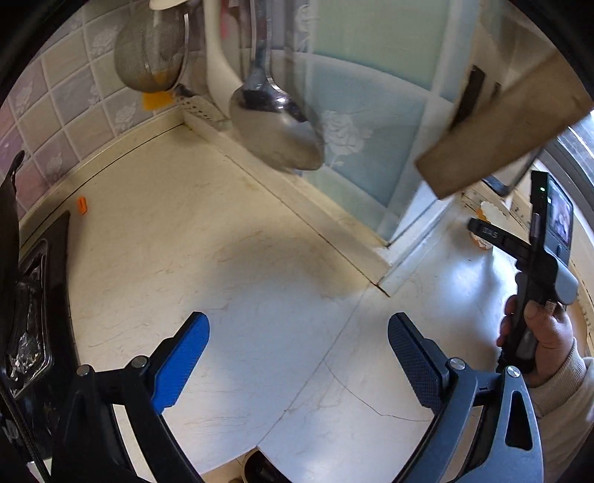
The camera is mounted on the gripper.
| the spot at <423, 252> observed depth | 24 centimetres. |
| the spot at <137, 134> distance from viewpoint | 34 centimetres. |
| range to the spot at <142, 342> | 17 centimetres. |
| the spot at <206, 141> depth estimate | 35 centimetres. |
